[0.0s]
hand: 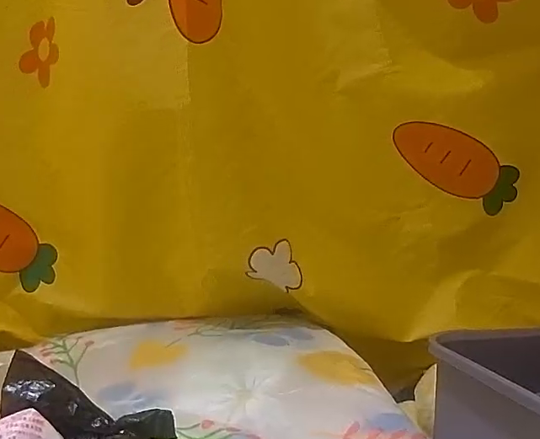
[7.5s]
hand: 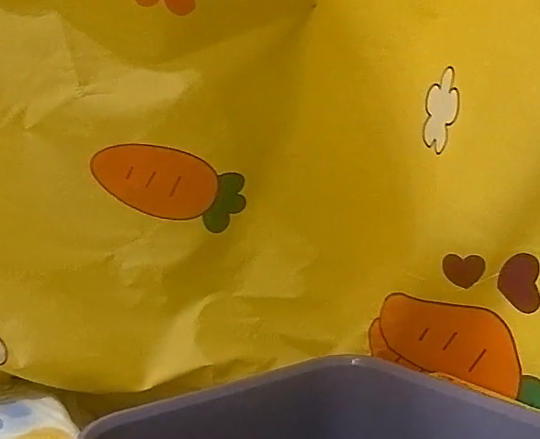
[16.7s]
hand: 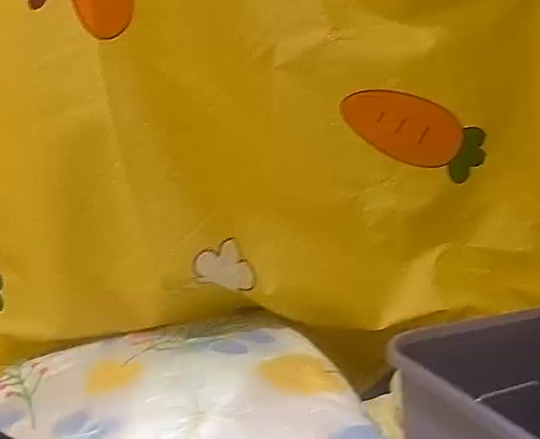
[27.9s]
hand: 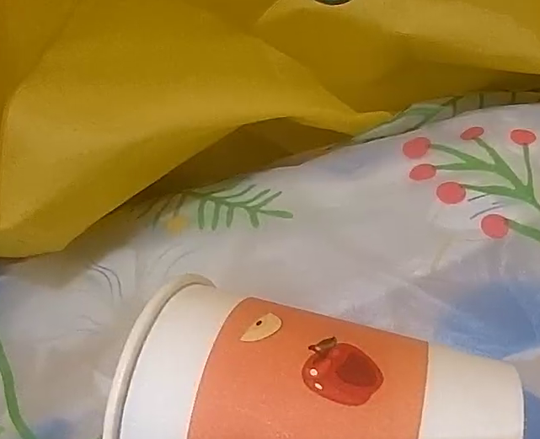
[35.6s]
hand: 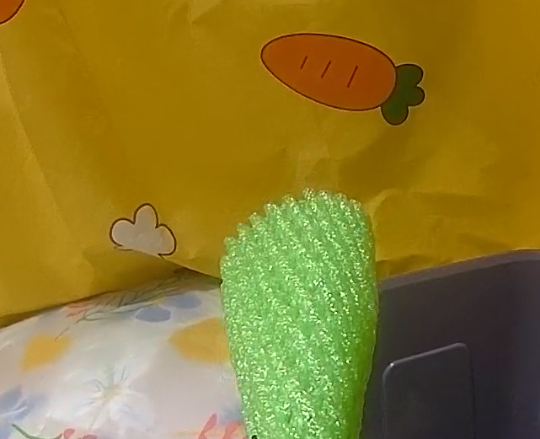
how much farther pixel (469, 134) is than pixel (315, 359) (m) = 0.429
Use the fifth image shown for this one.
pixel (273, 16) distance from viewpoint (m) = 0.507
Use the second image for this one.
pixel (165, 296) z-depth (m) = 0.567
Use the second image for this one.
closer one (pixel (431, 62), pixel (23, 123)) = pixel (431, 62)
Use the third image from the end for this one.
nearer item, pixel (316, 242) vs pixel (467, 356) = pixel (467, 356)
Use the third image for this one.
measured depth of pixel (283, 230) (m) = 0.536
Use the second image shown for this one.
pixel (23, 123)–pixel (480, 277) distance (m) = 0.471
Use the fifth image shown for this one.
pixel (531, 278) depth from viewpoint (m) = 0.354
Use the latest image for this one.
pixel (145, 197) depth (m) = 0.483
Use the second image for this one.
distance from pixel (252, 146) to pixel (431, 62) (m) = 0.224
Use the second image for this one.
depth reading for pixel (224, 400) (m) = 0.351
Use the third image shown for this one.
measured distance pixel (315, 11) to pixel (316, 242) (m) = 0.256
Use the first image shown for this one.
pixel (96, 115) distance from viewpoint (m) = 0.520
